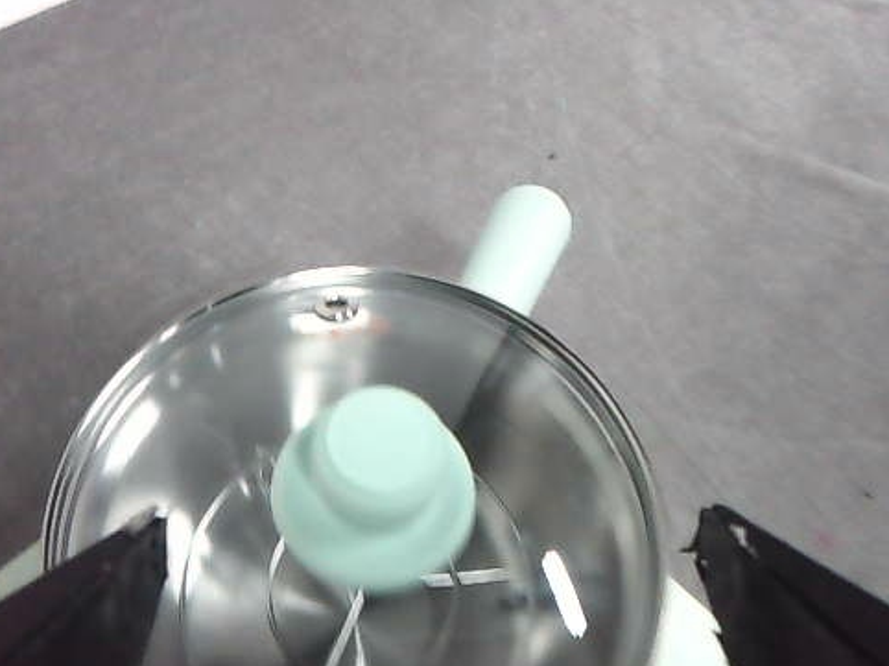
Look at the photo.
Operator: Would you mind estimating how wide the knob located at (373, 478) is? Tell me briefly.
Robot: That'd be about 4.7 cm.
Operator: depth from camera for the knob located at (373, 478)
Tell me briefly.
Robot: 18.5 cm.
